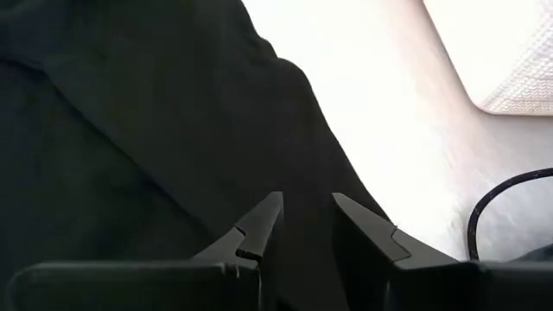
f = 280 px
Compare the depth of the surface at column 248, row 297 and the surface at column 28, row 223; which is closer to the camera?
the surface at column 248, row 297
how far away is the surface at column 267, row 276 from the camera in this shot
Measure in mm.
69 mm
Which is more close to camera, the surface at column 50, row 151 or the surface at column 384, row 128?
the surface at column 50, row 151
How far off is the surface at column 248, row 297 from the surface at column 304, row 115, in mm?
180 mm
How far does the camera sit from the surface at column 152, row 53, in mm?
230 mm
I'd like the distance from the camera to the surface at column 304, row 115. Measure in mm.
217 mm
